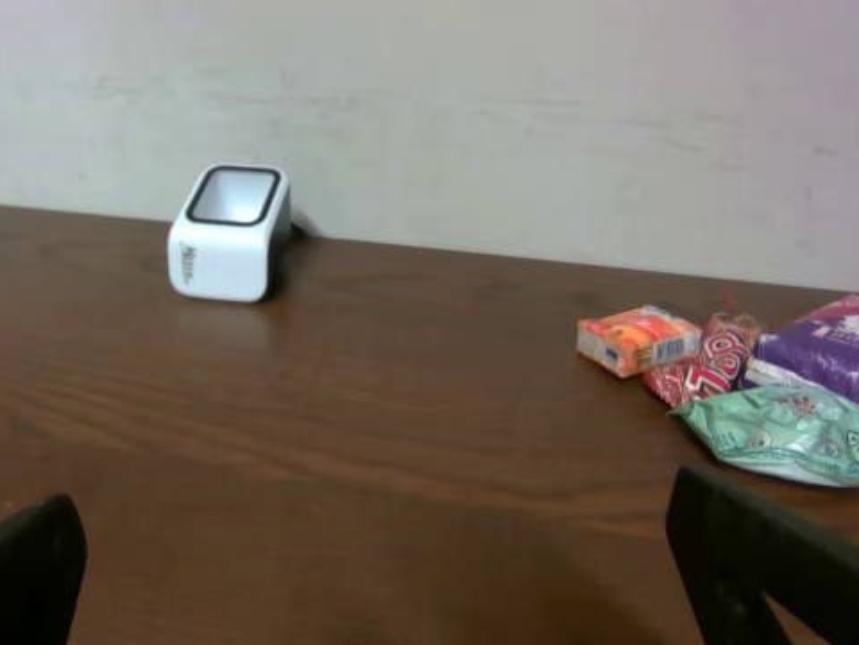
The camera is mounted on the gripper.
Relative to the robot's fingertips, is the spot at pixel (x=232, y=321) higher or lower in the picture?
Higher

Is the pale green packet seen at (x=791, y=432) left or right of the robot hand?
Right

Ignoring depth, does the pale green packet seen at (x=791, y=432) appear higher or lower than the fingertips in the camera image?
Higher

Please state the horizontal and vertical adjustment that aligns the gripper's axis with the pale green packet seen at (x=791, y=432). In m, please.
0.255 m right, then 0.131 m down

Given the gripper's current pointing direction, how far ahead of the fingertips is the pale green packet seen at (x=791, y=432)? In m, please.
0.213 m

